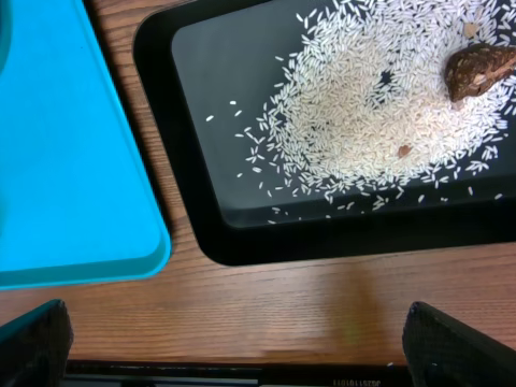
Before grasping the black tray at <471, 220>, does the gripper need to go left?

No.

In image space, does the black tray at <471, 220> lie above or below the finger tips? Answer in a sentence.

The black tray at <471, 220> appears above the finger tips in the picture.

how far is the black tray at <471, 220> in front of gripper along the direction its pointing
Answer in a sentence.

The black tray at <471, 220> lies ahead of the gripper tips, along the gripper axis, by 0.149 m.

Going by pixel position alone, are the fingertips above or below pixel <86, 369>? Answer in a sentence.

The fingertips appear above pixel <86, 369> in the photo.

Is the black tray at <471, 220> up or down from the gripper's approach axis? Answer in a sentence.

In the gripper's own frame, the vertical direction toward the black tray at <471, 220> is down.

